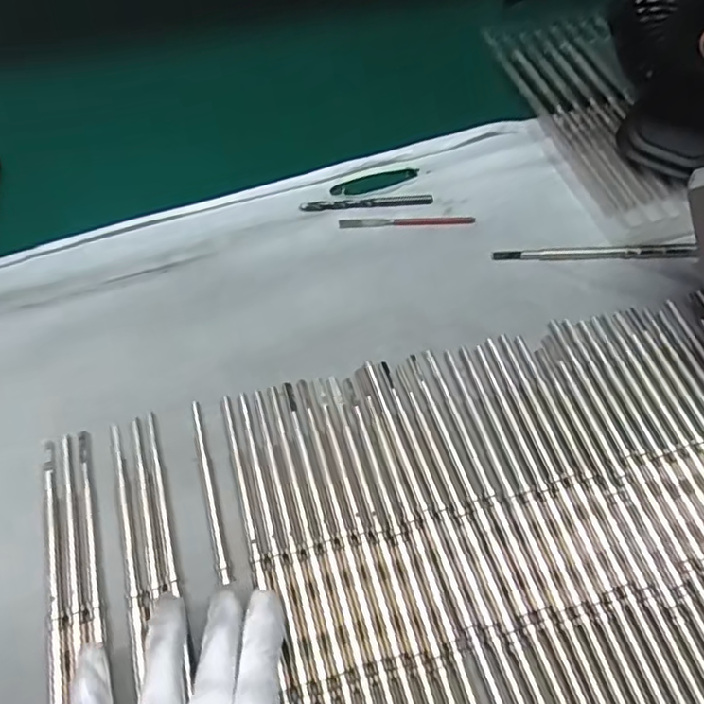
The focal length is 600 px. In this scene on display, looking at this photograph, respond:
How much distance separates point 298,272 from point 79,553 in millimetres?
233

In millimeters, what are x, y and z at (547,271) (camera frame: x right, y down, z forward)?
(149, -62, 459)

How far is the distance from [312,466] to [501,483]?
0.116m

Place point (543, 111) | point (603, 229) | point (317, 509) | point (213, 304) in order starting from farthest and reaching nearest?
point (543, 111) > point (603, 229) > point (213, 304) > point (317, 509)

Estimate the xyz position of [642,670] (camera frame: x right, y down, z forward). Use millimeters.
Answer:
(152, 167, 316)

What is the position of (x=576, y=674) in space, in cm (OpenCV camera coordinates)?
(11.7, 16.8, 31.5)

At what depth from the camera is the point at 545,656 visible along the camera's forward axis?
1.046ft

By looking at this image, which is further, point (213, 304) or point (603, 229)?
point (603, 229)

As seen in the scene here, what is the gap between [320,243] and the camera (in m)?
0.461

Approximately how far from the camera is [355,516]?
35.3 centimetres

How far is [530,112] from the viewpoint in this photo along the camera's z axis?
0.555m

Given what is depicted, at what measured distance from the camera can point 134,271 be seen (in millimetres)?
448

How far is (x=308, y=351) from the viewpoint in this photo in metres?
0.414

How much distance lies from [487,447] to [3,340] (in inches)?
13.02

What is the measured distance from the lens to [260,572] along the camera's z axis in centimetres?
33.5

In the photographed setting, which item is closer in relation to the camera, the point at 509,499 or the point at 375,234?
the point at 509,499

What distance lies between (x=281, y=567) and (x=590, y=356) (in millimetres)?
250

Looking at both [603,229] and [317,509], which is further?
[603,229]

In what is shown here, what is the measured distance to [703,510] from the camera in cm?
36.0

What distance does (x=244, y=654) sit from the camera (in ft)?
0.958

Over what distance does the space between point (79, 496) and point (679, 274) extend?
441 mm

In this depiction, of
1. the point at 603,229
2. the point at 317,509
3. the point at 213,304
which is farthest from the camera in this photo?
the point at 603,229
